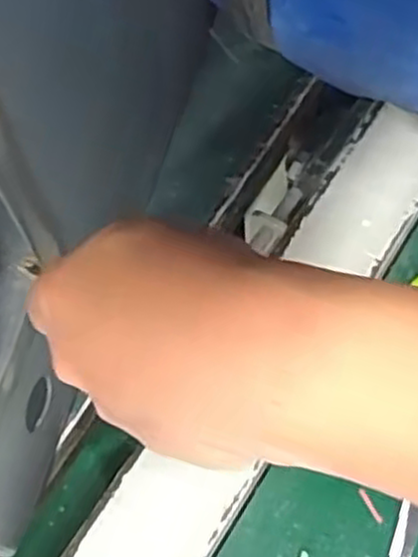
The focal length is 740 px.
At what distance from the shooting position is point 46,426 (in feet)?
1.033

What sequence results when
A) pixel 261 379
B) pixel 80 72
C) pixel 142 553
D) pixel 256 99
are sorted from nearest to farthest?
pixel 261 379 < pixel 142 553 < pixel 80 72 < pixel 256 99

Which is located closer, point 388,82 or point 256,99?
point 388,82

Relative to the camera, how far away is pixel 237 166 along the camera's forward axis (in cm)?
39.6

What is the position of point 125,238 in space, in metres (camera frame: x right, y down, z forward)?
(-0.021, -0.010, 0.199)

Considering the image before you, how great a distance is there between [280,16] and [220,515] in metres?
0.232

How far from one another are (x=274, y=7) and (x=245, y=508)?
0.761 feet

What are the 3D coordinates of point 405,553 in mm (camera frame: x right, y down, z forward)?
(80, 112, 292)

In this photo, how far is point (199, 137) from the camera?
0.409 m

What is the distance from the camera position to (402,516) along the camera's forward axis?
298mm

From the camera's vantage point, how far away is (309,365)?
14.3cm

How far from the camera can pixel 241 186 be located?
394 millimetres

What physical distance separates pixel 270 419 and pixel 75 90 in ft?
0.769

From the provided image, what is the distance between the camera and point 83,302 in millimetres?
199

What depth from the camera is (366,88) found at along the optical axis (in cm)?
36.4

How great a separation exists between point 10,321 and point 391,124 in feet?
0.726

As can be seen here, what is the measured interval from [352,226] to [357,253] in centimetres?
1.4

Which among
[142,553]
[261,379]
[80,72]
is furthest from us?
[80,72]

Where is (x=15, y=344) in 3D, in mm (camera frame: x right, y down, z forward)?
(-68, 24, 269)

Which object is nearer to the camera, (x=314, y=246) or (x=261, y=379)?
(x=261, y=379)

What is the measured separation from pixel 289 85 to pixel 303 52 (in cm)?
4.7

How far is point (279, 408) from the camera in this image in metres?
0.151
